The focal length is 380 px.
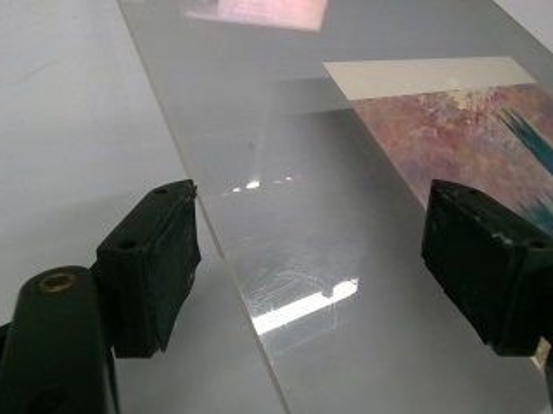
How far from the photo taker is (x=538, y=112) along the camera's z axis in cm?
17.7

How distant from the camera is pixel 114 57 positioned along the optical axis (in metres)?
0.15

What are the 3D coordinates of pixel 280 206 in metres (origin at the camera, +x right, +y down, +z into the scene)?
(0.002, 0.000, 0.146)

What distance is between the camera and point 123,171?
130mm

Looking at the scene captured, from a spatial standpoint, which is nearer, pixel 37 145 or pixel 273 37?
pixel 37 145

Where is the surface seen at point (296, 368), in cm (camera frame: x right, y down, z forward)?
(0.7, 5.3, 12.3)

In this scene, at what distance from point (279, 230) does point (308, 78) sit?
8.3 cm

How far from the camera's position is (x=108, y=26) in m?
0.15

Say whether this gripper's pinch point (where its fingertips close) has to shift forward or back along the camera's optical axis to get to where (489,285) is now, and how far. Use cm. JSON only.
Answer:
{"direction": "back", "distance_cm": 3.8}

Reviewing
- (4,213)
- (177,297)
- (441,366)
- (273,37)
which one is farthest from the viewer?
(273,37)

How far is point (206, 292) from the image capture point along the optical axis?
0.404 ft

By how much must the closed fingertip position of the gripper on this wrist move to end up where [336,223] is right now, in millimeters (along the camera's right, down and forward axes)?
(11, 5, 41)

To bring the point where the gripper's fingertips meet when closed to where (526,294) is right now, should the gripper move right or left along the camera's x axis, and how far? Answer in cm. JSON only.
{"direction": "right", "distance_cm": 3.4}

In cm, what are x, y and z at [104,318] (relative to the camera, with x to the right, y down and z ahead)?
(-3.0, 1.9, 6.5)

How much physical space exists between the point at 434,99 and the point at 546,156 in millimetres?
55

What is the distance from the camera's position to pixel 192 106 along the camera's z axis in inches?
5.95

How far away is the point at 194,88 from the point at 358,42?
0.10m

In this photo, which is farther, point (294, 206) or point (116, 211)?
point (294, 206)

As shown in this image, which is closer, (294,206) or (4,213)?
(4,213)

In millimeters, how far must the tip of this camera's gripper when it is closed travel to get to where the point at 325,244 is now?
38

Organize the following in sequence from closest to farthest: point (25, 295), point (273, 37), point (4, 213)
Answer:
point (25, 295) < point (4, 213) < point (273, 37)

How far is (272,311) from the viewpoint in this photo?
5.04 inches

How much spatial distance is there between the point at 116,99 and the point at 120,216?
47 mm

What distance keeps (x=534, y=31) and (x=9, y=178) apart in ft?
1.19

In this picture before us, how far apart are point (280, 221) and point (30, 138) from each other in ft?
0.29

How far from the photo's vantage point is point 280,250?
0.14 meters

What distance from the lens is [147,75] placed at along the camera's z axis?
0.491 ft
